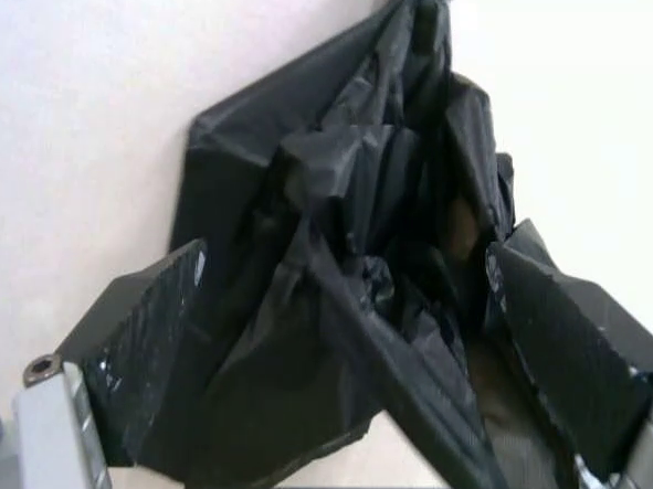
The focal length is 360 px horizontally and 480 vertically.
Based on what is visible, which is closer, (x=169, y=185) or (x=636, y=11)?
(x=169, y=185)

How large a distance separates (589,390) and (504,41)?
1.054 feet

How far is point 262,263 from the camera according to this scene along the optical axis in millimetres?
272

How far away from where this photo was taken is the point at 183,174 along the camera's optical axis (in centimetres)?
26.1

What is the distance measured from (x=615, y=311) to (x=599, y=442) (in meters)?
0.023

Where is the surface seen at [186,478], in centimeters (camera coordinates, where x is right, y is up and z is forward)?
(-13.1, -16.4, 32.5)

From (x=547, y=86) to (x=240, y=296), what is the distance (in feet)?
1.146

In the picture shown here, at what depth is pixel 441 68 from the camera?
0.249 meters

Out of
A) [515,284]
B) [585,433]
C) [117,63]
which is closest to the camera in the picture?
[585,433]

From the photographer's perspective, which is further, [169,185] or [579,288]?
[169,185]

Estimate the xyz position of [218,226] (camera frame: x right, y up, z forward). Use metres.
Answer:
(-0.082, 0.010, 0.269)

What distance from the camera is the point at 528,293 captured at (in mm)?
104

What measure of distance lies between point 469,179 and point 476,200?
11mm

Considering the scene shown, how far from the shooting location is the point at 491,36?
331mm

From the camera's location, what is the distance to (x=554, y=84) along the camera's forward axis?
0.382 metres

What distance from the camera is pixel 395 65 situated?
24.2 cm

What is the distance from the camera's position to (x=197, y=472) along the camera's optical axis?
0.321m

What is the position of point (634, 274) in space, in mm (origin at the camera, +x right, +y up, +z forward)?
(510, -37, 605)

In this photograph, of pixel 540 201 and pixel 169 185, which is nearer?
pixel 169 185

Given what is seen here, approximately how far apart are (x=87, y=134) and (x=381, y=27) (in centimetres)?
21.0

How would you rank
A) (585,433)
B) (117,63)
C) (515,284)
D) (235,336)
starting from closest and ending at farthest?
(585,433) → (515,284) → (117,63) → (235,336)

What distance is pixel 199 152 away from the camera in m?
0.256

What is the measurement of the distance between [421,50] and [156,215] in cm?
21.6
